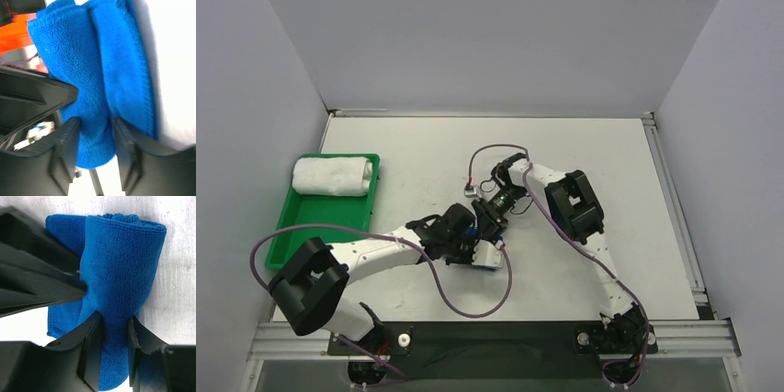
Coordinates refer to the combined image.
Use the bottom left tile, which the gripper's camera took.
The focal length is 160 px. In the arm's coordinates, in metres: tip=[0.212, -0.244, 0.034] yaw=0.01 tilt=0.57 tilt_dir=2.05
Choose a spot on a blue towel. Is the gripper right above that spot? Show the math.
Blue towel: pixel (122, 259)
Going straight down, the gripper lands at: (115, 313)
Error right in the picture ≈ 0.012 m
Error up in the picture ≈ 0.053 m
Picture right, in the arm's axes = (cos(yaw), sin(yaw)) = (cos(0.01), sin(0.01)) = (1.000, 0.010)
Picture up, in the arm's axes = (-sin(yaw), cos(yaw)) = (-0.010, 1.000)
Move = error right * picture right + error up * picture up = 0.012 * (1.000, 0.010) + 0.053 * (-0.010, 1.000) = (0.011, 0.053) m
Goal = tip + move = (0.212, -0.244) + (0.011, 0.053) = (0.223, -0.191) m
Distance to move = sqrt(0.011^2 + 0.053^2) = 0.054 m
Lined up (within 0.02 m)? 0.054 >= 0.02, so no
